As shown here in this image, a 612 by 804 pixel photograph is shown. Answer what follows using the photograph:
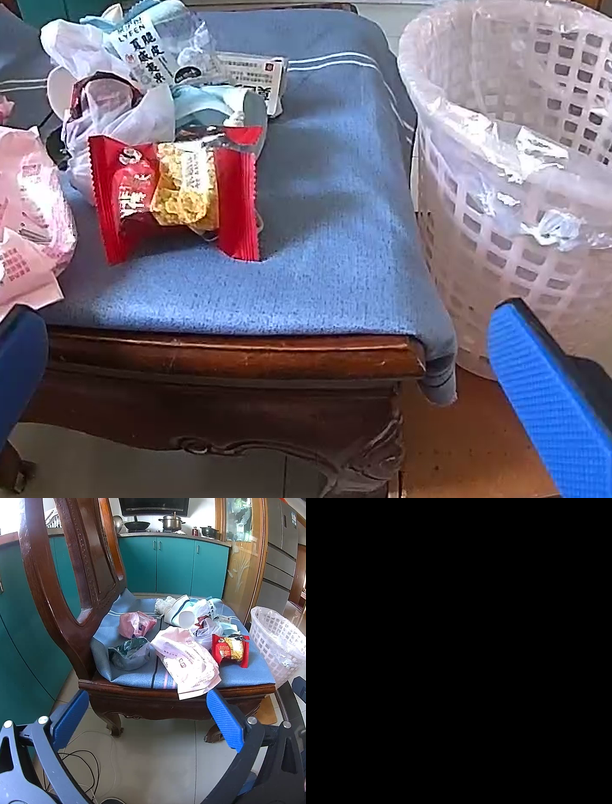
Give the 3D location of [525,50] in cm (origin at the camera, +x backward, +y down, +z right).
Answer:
(-42.9, -17.3, 20.4)

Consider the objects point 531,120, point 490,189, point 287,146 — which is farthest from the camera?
point 531,120

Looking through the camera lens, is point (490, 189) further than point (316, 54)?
No

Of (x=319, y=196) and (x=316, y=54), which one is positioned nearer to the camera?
(x=319, y=196)

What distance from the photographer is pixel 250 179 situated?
26.0cm

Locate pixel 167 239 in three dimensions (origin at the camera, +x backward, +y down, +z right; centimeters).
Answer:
(-28.3, -0.4, -7.5)

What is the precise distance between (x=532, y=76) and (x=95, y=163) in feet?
1.288

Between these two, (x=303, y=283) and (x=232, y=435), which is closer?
(x=303, y=283)

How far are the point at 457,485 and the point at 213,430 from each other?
0.866 ft

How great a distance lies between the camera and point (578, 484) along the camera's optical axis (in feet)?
0.240

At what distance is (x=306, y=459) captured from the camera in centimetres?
31.1

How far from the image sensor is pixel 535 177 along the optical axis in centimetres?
24.2

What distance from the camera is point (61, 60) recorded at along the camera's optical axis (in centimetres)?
27.6

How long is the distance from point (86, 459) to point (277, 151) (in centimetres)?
50.3

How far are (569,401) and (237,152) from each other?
0.687 feet

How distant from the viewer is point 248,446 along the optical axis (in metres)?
0.301

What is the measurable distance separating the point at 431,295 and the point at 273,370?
8.5 cm

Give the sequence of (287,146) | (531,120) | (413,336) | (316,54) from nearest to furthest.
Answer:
(413,336), (287,146), (316,54), (531,120)

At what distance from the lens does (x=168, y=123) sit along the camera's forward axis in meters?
0.288

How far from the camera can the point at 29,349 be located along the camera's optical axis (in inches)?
4.02

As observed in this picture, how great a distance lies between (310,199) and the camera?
302 millimetres

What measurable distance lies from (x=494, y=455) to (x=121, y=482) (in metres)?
0.429

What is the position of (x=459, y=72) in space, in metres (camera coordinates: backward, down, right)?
(-0.410, -0.142, 0.129)
